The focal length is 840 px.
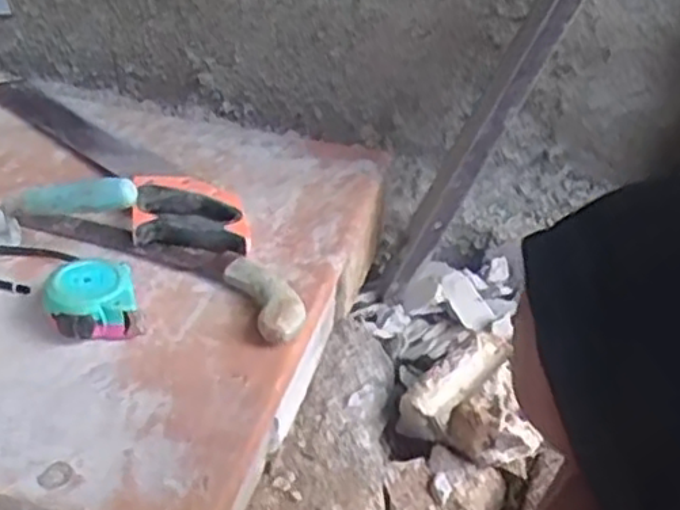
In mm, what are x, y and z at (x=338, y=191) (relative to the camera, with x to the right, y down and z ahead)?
(-2, -70, 935)

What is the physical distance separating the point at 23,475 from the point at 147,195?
1.139 feet

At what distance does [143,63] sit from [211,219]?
0.442m

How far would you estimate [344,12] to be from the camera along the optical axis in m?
1.040

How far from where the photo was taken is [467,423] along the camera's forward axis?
79.2cm

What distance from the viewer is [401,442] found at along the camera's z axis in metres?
0.838

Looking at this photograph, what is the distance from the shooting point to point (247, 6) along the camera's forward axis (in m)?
1.068

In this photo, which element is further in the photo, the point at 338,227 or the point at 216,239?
the point at 338,227

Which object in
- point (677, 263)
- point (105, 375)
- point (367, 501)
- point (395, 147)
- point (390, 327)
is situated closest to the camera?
point (677, 263)

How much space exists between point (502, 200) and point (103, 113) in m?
0.514

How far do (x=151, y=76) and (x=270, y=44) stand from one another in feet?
0.655

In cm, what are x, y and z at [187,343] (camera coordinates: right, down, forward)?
(-12.8, 7.5, 69.6)

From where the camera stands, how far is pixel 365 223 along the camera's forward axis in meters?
0.929

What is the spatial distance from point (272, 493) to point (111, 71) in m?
0.685

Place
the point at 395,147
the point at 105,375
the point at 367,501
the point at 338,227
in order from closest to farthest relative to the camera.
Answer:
the point at 105,375 < the point at 367,501 < the point at 338,227 < the point at 395,147

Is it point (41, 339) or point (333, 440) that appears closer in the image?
point (41, 339)

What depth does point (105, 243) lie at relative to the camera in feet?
2.632

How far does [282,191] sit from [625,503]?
672 mm

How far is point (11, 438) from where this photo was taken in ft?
1.933

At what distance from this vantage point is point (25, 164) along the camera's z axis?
0.917 meters

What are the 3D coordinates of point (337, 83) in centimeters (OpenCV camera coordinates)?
(-0.5, -22.2, 109.1)

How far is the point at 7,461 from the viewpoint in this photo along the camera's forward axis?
571 millimetres
